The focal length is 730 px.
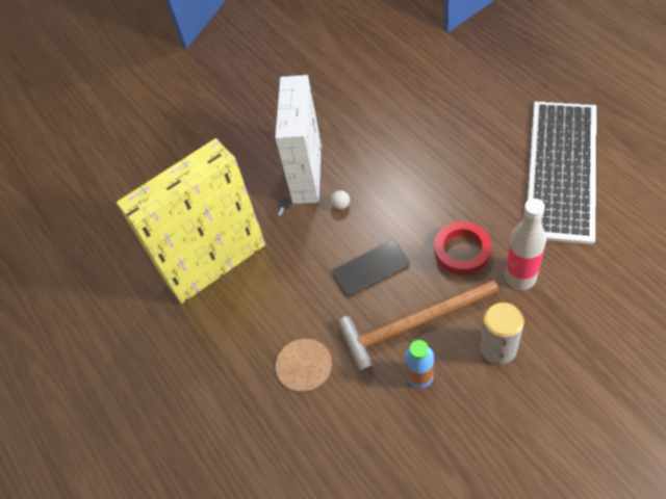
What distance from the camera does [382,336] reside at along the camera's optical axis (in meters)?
1.339

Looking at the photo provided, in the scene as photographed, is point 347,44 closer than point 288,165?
No

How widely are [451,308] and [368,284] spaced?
6.61 inches

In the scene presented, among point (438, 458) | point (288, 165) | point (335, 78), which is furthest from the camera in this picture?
point (335, 78)

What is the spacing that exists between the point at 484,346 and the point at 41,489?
0.821m

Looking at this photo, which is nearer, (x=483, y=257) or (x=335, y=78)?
(x=483, y=257)

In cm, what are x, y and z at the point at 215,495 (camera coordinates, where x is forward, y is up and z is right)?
(123.8, -42.0, -20.0)

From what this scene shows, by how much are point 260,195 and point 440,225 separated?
0.394 meters

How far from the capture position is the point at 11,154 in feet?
5.668

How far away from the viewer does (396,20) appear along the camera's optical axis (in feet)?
5.995

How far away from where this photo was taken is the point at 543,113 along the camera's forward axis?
158.7 centimetres

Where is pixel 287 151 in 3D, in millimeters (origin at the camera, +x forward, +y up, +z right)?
(1407, 191, -88)

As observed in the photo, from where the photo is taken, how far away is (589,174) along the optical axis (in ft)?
4.879

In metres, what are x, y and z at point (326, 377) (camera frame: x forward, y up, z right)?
(1.326, -0.235, -0.012)

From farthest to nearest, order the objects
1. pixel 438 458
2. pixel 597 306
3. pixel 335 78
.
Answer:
1. pixel 335 78
2. pixel 597 306
3. pixel 438 458

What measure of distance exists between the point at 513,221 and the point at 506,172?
12.8 cm

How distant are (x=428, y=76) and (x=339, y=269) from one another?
1.850 feet

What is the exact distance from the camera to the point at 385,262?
4.721 ft

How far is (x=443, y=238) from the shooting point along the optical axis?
143.5 centimetres

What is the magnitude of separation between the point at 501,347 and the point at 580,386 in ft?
0.533

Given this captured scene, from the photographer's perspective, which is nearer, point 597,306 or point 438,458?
point 438,458

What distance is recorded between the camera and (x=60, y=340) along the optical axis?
1437 mm

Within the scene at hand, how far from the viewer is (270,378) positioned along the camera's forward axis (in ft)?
4.402
